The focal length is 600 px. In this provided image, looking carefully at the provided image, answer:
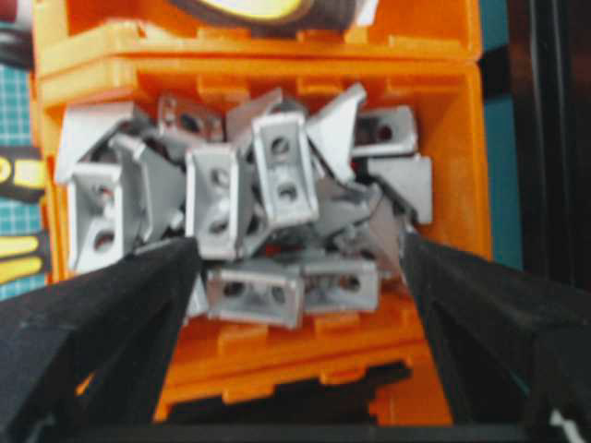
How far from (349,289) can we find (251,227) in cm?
4.7

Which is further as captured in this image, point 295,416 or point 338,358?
point 295,416

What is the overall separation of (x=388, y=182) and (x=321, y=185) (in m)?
0.032

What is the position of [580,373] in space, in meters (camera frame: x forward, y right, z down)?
(0.075, 0.036, 0.018)

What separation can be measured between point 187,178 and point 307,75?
56 mm

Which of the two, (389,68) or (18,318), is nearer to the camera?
(18,318)

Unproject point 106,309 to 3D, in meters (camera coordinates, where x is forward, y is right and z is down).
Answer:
(0.103, -0.032, 0.014)

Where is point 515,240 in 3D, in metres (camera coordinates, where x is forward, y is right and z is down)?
(0.236, 0.088, 0.004)

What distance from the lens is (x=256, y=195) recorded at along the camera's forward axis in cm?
22.5

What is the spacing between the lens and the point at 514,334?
83mm

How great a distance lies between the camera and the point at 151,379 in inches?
4.94

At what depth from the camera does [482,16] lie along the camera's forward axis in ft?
0.780

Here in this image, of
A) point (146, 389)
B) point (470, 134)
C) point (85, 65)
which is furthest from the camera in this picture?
point (470, 134)

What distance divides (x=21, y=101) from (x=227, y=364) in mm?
314

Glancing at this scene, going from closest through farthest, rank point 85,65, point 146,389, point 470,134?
point 146,389
point 85,65
point 470,134

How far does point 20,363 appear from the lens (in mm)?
83

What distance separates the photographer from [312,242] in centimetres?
25.4

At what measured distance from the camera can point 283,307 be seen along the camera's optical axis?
0.729ft

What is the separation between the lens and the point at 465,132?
23.4 cm

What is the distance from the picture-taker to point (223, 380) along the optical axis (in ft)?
0.659

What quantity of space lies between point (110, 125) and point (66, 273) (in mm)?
59

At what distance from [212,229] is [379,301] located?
0.243ft

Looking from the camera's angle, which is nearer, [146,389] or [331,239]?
[146,389]
